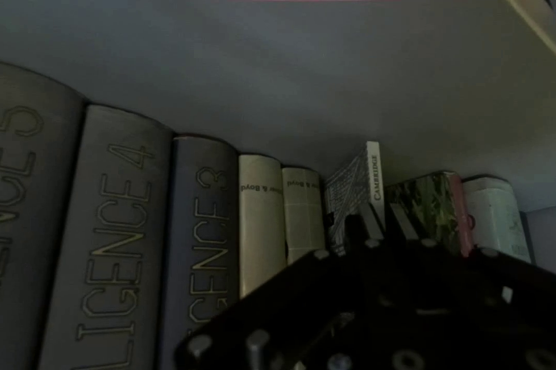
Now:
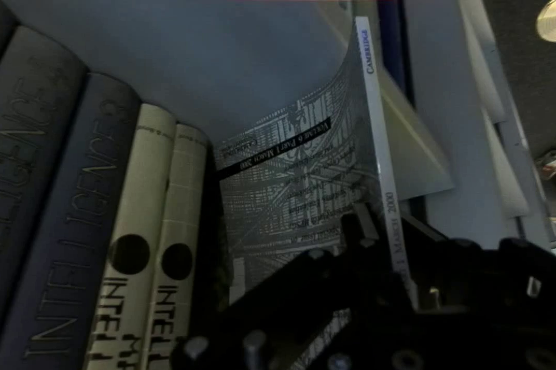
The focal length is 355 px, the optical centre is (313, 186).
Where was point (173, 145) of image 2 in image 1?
[283, 198]
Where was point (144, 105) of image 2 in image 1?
[242, 158]
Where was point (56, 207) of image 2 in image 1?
[172, 325]
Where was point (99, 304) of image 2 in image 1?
out of view
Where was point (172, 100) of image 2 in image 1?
[274, 145]
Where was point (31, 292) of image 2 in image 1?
out of view
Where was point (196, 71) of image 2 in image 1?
[302, 110]
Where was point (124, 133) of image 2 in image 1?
[228, 204]
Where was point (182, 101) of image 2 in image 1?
[285, 144]
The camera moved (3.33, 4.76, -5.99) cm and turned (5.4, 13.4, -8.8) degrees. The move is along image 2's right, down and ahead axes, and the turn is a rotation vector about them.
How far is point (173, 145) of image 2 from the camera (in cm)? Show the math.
Same point in image 1: (283, 198)
Lens distortion: small
With the camera's turn undone = (283, 198) rotated by (-5.4, -13.4, 8.8) degrees = (192, 222)
Shift in y = 222 − 145 = 77 px
Pixels from centre = 222 − 186 = 36 px
Depth = (focal length × move down − pixels from centre × move ahead) / shift = (355 × 4.76 − 36 × (-5.99)) / 77 = (1689.8 − (-215.64)) / 77 = 1905.44 / 77 = 24.7 cm
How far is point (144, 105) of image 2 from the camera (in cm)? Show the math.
Same point in image 1: (242, 158)
Lens distortion: small
With the camera's turn undone = (242, 158) rotated by (-5.4, -13.4, 8.8) degrees = (154, 173)
Shift in y = 173 − 105 = 68 px
Pixels from centre = 173 − 186 = -13 px
Depth = (focal length × move down − pixels from centre × move ahead) / shift = (355 × 4.76 − (-13) × (-5.99)) / 68 = (1689.8 − 77.87) / 68 = 1611.93 / 68 = 23.7 cm
